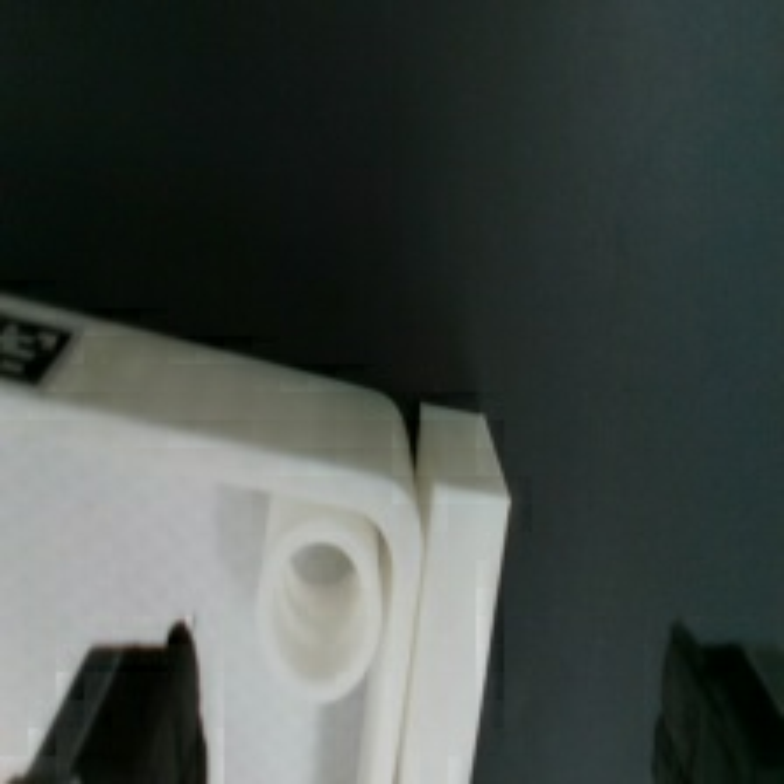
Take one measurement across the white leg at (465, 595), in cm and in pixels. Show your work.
True span ≈ 2.0 cm
Opposite edges: (422, 593), (495, 598)
Apparent span = √((495 - 422)² + (598 - 593)²) = 73 px
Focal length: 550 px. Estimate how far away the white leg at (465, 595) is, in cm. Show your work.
Distance = focal length · true span / apparent span = 550 · 2.0 / 73 = 15.1 cm
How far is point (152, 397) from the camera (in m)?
0.137
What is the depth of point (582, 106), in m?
0.153
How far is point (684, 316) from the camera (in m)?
0.170
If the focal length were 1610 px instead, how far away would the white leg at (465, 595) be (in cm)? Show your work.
Distance = focal length · true span / apparent span = 1610 · 2.0 / 73 = 44.1 cm
